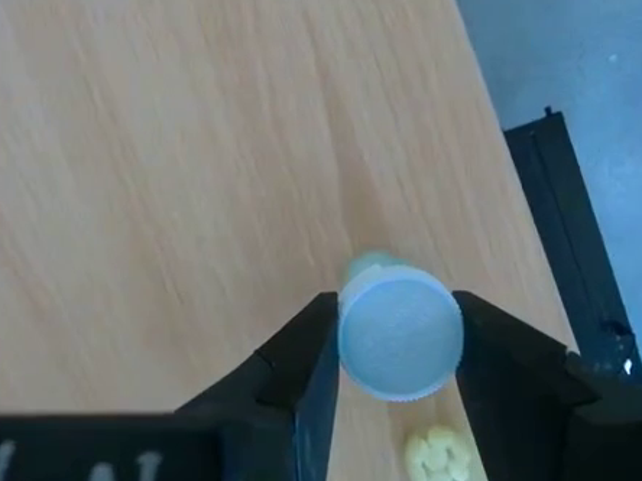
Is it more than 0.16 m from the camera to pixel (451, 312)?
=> no
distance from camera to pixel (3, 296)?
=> 14.8 cm
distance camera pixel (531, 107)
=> 110.4 cm
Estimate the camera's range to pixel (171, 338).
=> 15.0 cm
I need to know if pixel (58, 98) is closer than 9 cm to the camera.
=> no
